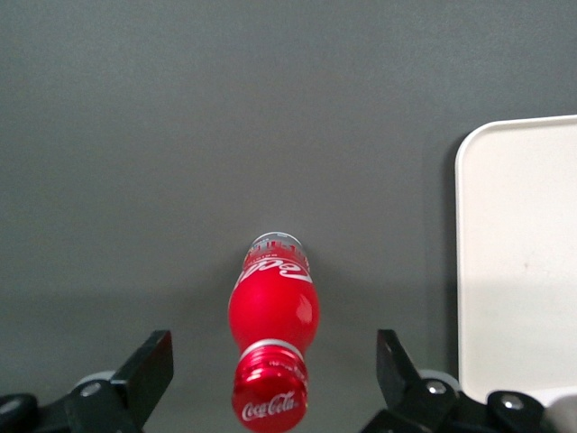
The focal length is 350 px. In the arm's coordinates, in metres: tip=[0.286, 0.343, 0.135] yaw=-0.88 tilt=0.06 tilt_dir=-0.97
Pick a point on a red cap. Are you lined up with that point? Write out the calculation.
Red cap: at (269, 394)
Spot straight below the gripper: (270, 336)
Error right in the picture ≈ 0.000 m
Error up in the picture ≈ -0.004 m
Picture right, in the arm's axes = (cos(yaw), sin(yaw)) = (cos(-0.88), sin(-0.88)) = (0.637, -0.771)
Picture up, in the arm's axes = (-sin(yaw), cos(yaw)) = (0.771, 0.637)
Move = error right × picture right + error up × picture up = 0.000 × (0.637, -0.771) + (-0.004) × (0.771, 0.637) = (-0.003, -0.003) m
Target = tip + move = (0.286, 0.343) + (-0.003, -0.003) = (0.283, 0.340) m
Distance to move = √((-0.003)² + (-0.003)²) = 0.004 m
Lined up (within 0.02 m)? 0.004 < 0.02, so yes
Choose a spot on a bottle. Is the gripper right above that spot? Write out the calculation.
Bottle: at (273, 306)
Spot straight below the gripper: (270, 336)
Error right in the picture ≈ 0.002 m
Error up in the picture ≈ 0.013 m
Picture right, in the arm's axes = (cos(yaw), sin(yaw)) = (cos(-0.88), sin(-0.88)) = (0.637, -0.771)
Picture up, in the arm's axes = (-sin(yaw), cos(yaw)) = (0.771, 0.637)
Move = error right × picture right + error up × picture up = 0.002 × (0.637, -0.771) + 0.013 × (0.771, 0.637) = (0.011, 0.007) m
Target = tip + move = (0.286, 0.343) + (0.011, 0.007) = (0.297, 0.350) m
Distance to move = √(0.011² + 0.007²) = 0.013 m
Lined up (within 0.02 m)? 0.013 < 0.02, so yes
